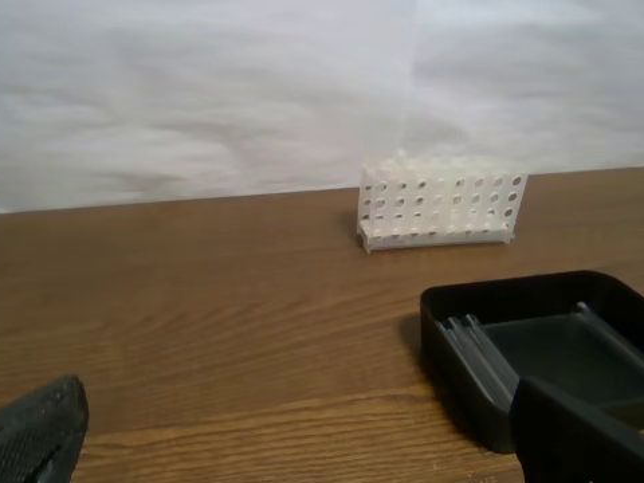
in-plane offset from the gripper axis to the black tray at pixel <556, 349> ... Right: 21 cm, down: 16 cm.
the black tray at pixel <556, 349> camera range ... 36 cm.
